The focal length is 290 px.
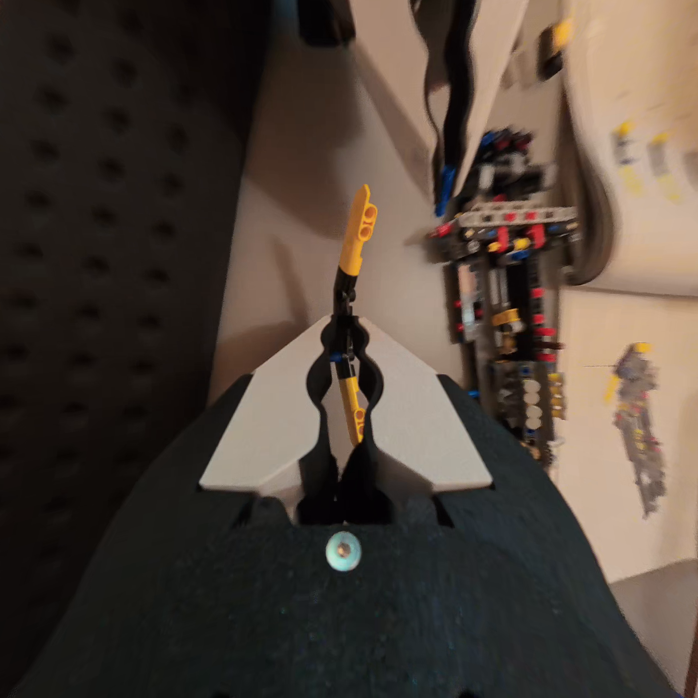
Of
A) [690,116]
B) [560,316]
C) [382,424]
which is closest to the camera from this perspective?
[382,424]

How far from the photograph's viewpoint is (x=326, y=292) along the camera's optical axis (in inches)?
7.15

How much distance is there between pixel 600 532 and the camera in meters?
0.26

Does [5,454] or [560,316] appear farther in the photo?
[560,316]

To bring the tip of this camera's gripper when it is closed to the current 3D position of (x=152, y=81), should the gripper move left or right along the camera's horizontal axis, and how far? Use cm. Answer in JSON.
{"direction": "left", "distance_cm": 8.8}

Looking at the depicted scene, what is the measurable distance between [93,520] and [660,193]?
402 millimetres

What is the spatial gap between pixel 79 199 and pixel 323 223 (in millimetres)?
115

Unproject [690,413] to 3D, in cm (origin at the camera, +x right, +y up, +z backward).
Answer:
(32.7, -6.1, -28.0)

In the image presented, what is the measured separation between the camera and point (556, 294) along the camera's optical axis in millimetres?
230

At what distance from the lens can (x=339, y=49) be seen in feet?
0.57

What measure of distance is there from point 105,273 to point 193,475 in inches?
4.63

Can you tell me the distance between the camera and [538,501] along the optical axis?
0.06 metres

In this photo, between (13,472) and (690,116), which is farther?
(690,116)

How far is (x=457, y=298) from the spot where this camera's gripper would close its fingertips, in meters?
0.09

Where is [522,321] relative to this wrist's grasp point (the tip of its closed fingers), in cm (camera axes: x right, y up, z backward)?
(11.5, 0.3, -4.0)

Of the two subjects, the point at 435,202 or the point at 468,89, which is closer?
the point at 468,89

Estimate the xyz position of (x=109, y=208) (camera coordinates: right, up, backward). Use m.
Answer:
(-0.107, 0.063, -0.131)

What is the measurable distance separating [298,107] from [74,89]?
0.338ft

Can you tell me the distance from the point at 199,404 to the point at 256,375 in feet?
0.26

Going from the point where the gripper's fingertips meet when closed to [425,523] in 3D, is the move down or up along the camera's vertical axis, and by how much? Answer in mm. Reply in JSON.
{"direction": "down", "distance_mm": 49}

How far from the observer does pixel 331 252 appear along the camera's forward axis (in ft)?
0.59

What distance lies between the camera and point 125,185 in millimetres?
132

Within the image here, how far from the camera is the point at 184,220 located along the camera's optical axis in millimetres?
140

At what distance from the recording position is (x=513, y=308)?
0.655 ft

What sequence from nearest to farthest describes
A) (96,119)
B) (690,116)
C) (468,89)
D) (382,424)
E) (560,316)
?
(382,424), (468,89), (96,119), (560,316), (690,116)

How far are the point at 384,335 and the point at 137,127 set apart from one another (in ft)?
0.48

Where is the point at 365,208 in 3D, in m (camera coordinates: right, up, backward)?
(0.007, 0.060, -0.124)
